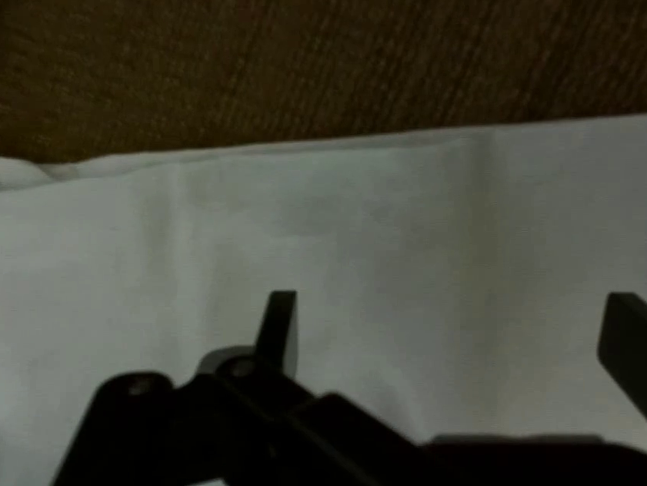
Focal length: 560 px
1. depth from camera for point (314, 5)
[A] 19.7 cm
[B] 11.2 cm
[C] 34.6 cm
A
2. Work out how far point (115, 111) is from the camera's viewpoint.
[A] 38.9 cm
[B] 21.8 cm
B
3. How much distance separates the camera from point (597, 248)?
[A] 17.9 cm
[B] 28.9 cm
A
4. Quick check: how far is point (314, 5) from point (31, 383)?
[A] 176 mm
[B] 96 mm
A
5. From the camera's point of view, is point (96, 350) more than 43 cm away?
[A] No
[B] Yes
A
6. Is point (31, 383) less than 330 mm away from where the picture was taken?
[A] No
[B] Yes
B
